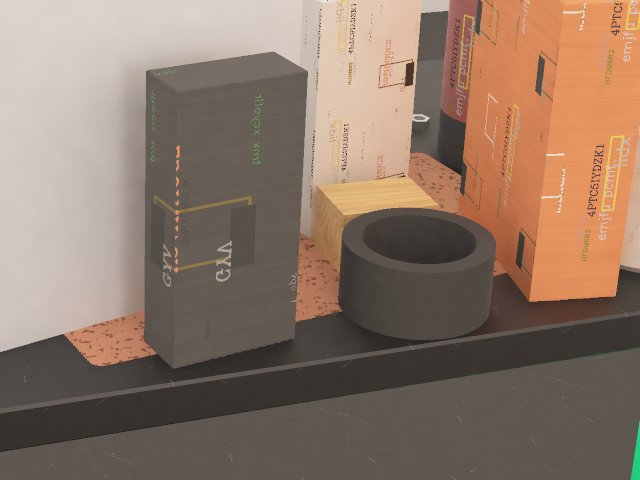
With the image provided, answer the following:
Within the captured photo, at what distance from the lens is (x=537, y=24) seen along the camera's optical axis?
107.3 cm

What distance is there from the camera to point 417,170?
1.318m

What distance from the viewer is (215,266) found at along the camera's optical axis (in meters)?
0.995

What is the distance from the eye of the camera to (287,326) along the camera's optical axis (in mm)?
1044

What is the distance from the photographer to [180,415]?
1006mm

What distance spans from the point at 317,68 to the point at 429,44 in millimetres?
2782

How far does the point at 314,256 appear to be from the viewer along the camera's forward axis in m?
1.164

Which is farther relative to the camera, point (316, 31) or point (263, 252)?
point (316, 31)

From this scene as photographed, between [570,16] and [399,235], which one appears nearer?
[570,16]

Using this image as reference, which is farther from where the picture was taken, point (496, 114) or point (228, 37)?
point (496, 114)

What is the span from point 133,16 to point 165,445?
1.323 metres

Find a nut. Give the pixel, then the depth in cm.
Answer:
[420, 122], 139.7 cm

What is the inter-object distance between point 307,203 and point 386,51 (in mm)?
122

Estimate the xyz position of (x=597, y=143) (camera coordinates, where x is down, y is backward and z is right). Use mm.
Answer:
(-63, -1075, 181)

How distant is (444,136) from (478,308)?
0.959 feet

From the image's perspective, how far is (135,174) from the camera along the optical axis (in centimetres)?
103.2

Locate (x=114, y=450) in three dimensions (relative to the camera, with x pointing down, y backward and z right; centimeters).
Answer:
(28.3, -222.4, -27.6)

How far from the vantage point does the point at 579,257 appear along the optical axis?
1109 mm
